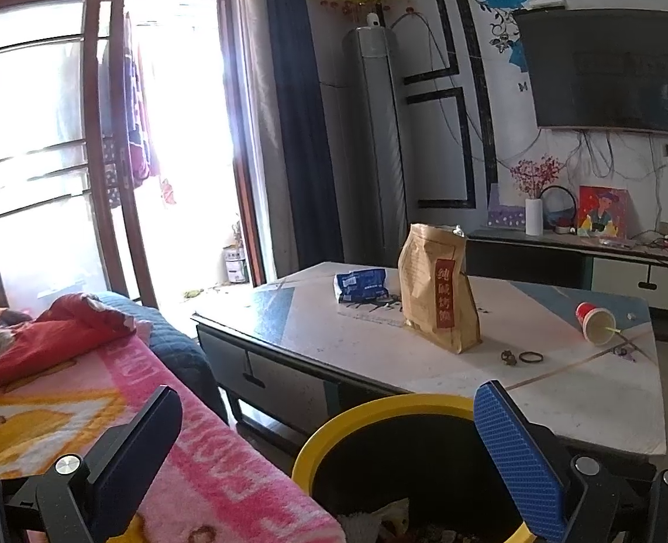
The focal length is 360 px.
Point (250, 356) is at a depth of 96 centimetres.
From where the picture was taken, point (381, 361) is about 72 centimetres away.
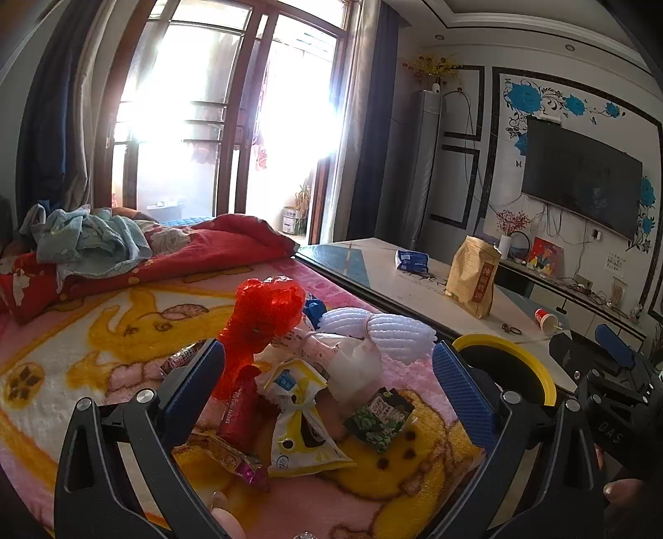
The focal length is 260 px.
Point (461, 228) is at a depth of 226 centimetres.
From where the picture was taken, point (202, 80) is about 114 centimetres away.
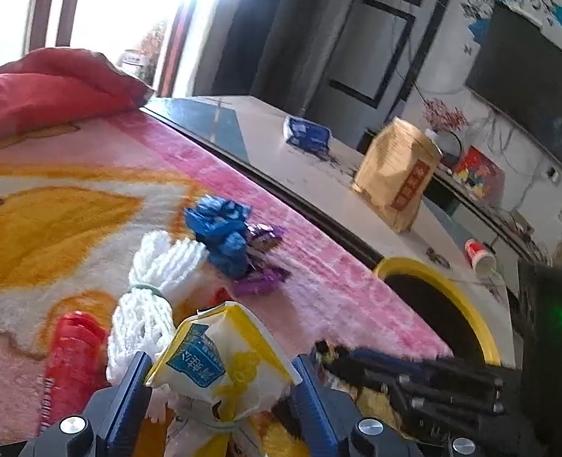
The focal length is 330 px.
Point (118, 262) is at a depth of 23 centimetres.
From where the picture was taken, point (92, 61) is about 41 centimetres away.
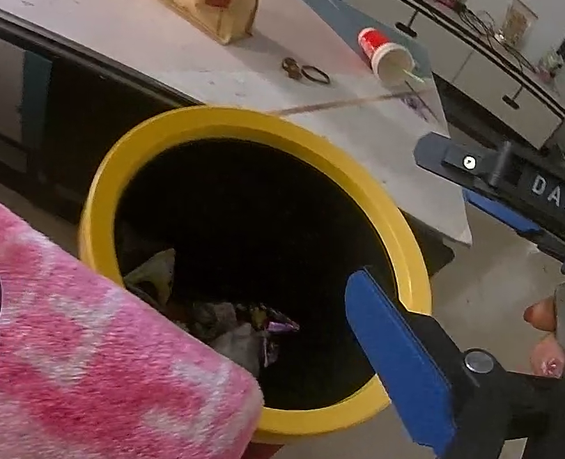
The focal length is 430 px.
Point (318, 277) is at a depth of 44 centimetres.
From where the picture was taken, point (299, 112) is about 57 centimetres away.
